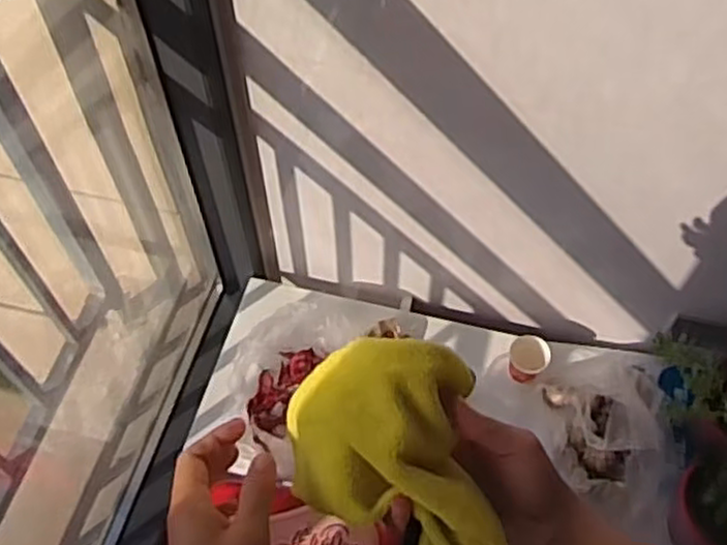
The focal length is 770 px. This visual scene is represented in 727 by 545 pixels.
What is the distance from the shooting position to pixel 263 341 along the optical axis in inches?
50.80

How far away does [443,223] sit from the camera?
1277 mm

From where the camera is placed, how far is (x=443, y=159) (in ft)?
3.700

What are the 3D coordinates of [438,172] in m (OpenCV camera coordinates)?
(0.114, -0.150, 1.146)

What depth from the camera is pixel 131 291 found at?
1536 millimetres

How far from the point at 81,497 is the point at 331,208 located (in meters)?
0.654

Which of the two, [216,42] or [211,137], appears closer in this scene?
[216,42]

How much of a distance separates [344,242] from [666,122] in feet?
1.939

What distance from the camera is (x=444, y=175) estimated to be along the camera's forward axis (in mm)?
1152

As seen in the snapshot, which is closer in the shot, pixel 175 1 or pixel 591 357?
pixel 175 1

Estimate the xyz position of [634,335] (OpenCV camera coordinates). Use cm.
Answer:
(48.7, 11.3, 134.6)

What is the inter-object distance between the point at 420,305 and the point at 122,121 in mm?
604

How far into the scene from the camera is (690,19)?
825 mm

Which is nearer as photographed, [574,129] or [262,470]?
[262,470]

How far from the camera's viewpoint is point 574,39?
89.0 cm

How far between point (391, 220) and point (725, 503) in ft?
2.193

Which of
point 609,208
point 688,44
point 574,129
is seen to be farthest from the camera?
point 609,208

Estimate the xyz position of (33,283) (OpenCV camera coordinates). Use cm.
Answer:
(-52.6, 1.9, 126.6)

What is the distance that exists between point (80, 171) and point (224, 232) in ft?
0.848

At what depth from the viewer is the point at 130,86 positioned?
1110 millimetres

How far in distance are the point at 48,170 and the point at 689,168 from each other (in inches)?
36.96

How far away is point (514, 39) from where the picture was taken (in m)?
0.912

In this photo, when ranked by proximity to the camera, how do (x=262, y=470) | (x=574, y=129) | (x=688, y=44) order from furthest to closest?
(x=574, y=129)
(x=688, y=44)
(x=262, y=470)
